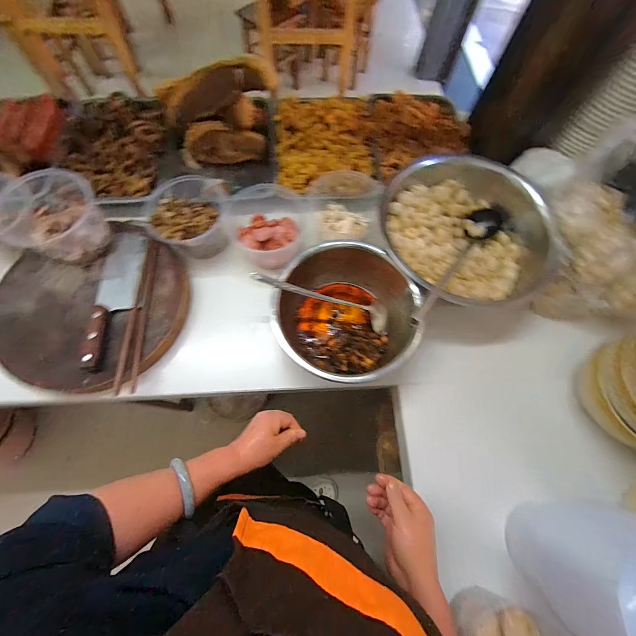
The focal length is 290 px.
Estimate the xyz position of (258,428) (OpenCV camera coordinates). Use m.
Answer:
(-0.088, 0.164, 0.437)

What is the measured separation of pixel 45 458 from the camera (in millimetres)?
1209

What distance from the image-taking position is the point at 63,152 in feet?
2.452

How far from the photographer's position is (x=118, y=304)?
597mm

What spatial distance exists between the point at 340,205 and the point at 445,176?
24.7 cm

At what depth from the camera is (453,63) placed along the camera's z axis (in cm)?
213.3

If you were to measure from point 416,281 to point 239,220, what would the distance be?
38.6 centimetres

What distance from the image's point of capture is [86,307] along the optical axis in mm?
600

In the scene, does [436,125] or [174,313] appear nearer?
[174,313]

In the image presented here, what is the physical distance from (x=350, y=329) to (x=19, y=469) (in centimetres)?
146.2

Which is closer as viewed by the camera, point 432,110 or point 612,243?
point 612,243

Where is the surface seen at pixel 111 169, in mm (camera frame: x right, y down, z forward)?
(-525, -379, 750)

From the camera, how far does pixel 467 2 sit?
1.889 metres

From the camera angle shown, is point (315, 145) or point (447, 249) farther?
point (315, 145)

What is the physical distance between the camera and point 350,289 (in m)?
0.653

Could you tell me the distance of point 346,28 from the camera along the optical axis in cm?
171.4

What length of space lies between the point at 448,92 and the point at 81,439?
3125mm

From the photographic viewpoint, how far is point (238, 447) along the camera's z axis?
0.416m

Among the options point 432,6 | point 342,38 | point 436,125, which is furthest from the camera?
point 432,6

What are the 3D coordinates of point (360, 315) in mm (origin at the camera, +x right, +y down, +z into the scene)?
(91, -6, 633)

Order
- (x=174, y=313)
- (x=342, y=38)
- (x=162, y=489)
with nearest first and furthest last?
(x=162, y=489) < (x=174, y=313) < (x=342, y=38)

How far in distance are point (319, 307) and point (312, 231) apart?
0.556ft

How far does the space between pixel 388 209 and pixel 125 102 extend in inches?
29.80
